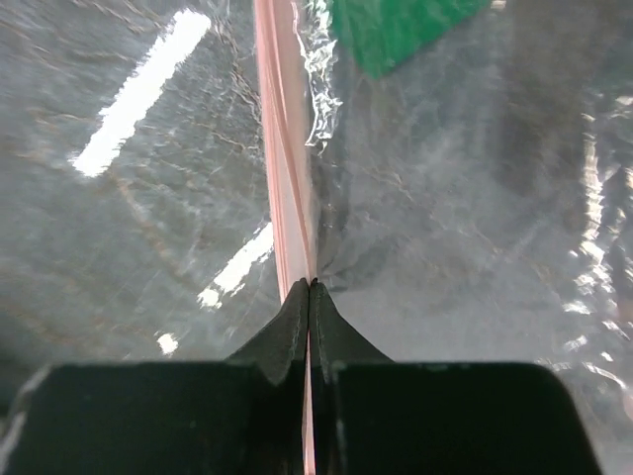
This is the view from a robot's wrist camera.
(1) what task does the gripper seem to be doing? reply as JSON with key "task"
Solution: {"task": "gripping the edge of a clear plastic bag or film"}
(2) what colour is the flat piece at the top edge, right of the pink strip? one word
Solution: Green
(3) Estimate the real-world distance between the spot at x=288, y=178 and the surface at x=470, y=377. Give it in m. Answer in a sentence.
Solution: The Euclidean distance from the spot at x=288, y=178 to the surface at x=470, y=377 measures 0.127 metres.
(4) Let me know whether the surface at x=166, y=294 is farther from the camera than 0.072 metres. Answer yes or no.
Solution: Yes.
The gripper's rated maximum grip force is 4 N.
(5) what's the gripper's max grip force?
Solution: The gripper's maximum grip force is 4 N.
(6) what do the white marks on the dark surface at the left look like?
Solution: short broken streaks
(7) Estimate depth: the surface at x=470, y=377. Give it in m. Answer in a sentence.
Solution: The surface at x=470, y=377 lies at roughly 0.034 metres from the camera.
